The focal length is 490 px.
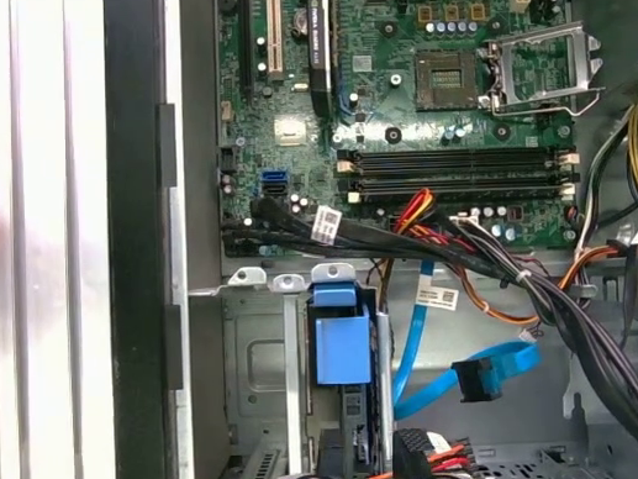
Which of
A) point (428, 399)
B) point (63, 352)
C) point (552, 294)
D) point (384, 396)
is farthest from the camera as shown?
point (63, 352)

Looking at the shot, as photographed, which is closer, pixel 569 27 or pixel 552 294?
pixel 552 294

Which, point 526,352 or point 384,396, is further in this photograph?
point 384,396

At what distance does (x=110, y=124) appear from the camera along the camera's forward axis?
0.185m

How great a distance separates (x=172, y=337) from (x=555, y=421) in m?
0.286

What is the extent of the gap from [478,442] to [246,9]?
343 mm

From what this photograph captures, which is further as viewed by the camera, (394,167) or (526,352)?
(394,167)

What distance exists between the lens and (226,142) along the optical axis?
34.3cm

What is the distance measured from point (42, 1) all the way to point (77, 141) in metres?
0.108

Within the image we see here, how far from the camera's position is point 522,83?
33.7 centimetres

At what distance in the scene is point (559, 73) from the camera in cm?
33.6

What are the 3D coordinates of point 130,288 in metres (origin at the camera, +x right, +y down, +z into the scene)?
(-0.069, 0.018, 0.180)

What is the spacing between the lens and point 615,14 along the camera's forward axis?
29.5cm

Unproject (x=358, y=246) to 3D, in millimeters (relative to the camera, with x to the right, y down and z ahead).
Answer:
(22, 4, 266)

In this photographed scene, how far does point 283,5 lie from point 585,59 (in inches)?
8.04

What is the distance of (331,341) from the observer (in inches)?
7.57

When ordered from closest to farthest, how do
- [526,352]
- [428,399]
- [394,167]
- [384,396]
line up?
1. [526,352]
2. [384,396]
3. [428,399]
4. [394,167]

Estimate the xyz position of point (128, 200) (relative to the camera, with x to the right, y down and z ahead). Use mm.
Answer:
(-69, -14, 182)

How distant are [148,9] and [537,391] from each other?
329 millimetres

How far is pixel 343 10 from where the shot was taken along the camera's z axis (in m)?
0.349

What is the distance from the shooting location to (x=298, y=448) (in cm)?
19.3

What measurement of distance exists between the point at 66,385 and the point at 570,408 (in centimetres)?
34.3

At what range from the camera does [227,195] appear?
1.111 ft
